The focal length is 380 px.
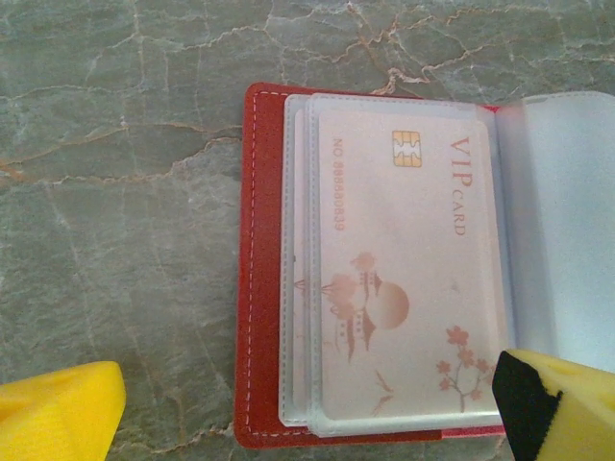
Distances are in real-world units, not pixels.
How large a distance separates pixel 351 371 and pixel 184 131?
3.38 inches

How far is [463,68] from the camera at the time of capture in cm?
13.2

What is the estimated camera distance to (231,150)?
118 mm

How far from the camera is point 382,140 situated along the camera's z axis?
0.367 ft

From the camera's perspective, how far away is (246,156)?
0.11m

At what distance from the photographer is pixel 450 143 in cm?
11.5

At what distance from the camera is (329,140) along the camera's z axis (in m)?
0.11

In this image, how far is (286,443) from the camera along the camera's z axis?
0.329ft

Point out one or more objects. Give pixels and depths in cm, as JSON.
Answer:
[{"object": "pale pink VIP credit card", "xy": [408, 259], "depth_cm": 10.7}, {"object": "red card holder", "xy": [259, 288], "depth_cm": 10.7}]

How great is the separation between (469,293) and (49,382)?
0.11 m

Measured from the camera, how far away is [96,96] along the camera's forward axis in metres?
0.12

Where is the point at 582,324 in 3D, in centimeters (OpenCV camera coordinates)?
(8.2, 2.7, 11.0)

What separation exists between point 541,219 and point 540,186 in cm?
1.0

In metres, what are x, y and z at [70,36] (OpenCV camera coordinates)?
(-0.073, -0.061, 0.117)

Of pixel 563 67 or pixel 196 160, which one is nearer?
pixel 196 160

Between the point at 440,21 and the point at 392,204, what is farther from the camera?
the point at 440,21

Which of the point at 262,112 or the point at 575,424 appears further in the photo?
the point at 262,112
